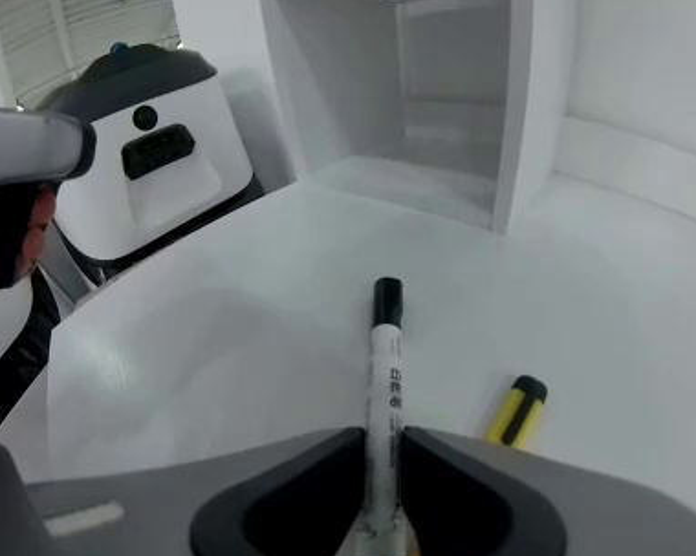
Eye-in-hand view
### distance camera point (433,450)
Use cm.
7.9 centimeters

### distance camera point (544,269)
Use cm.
17.4 centimeters

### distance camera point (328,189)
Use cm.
35.1 centimeters

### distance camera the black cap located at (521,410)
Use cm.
9.5 centimeters

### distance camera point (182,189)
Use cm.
60.4 centimeters

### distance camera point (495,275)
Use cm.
17.9 centimeters

